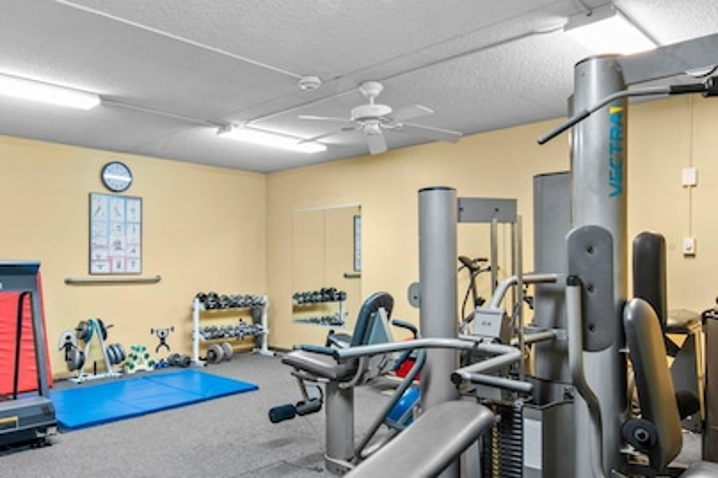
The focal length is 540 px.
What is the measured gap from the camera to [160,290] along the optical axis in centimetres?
646

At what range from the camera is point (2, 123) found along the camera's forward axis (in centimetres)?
480

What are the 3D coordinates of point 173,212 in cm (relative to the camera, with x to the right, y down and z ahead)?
(-234, -33, 665)

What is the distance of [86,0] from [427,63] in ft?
6.76

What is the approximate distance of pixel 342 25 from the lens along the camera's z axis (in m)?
3.04

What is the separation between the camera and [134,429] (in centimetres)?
399

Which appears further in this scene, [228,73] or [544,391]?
[228,73]

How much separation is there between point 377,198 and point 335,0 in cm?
380

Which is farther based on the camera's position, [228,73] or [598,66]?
[228,73]

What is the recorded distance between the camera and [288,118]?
4.89 meters

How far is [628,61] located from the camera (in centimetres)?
228

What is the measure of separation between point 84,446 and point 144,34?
9.05 ft

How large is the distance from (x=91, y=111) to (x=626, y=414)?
4423 mm

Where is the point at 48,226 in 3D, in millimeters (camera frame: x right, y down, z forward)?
(-3304, -129, 5538)

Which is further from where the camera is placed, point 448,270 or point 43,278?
point 43,278

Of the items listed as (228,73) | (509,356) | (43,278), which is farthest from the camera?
(43,278)

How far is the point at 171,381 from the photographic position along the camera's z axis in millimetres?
5525

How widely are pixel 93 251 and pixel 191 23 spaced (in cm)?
380

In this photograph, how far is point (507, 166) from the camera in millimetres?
5430

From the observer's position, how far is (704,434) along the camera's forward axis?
2938 millimetres

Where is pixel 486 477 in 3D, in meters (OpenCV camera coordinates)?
(0.60, 1.14, 2.58)

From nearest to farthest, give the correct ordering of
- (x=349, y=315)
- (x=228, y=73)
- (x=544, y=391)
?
1. (x=544, y=391)
2. (x=228, y=73)
3. (x=349, y=315)

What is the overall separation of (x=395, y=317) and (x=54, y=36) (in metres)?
4.29
